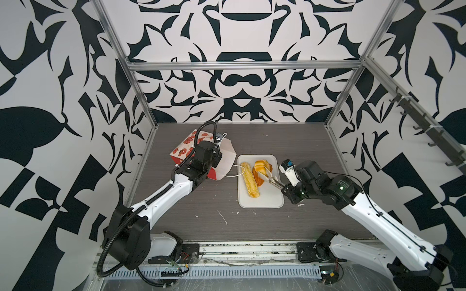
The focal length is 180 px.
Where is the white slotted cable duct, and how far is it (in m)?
(149, 272), 0.713 m
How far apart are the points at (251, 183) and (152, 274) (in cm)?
54.4
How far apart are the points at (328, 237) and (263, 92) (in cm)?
79.6
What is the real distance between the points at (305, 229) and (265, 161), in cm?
34.9
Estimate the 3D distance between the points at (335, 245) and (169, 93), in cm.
107.9
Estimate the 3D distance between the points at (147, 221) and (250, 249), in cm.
50.7
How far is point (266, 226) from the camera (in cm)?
82.2
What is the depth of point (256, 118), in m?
1.254
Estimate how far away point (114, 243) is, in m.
0.422
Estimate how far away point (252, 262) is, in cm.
73.5
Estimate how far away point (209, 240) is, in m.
0.785
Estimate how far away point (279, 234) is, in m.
0.803
